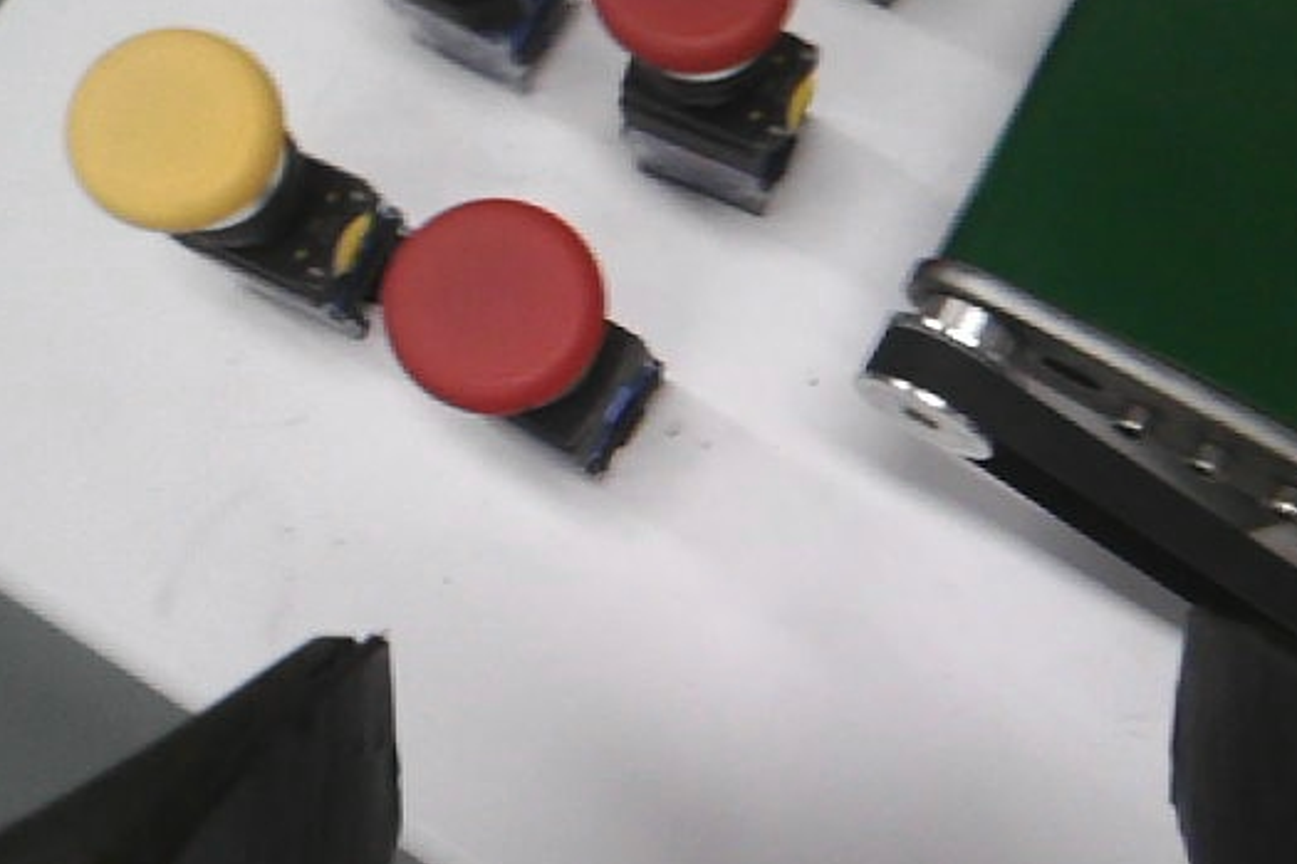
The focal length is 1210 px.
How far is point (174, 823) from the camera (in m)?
0.075
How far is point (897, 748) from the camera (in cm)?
26.4
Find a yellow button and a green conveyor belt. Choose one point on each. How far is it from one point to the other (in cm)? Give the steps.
Yellow button: pixel (176, 115), depth ≈ 21.4 cm
Green conveyor belt: pixel (1283, 164), depth ≈ 21.6 cm
Gap in the image plane ≈ 19.4 cm
Depth gap = 21.6 - 21.4 = 0.2 cm
Straight-line distance = √(gap in the image plane² + depth gap²) = √(19.4² + 0.2²) = 19.4 cm
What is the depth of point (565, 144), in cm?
29.3
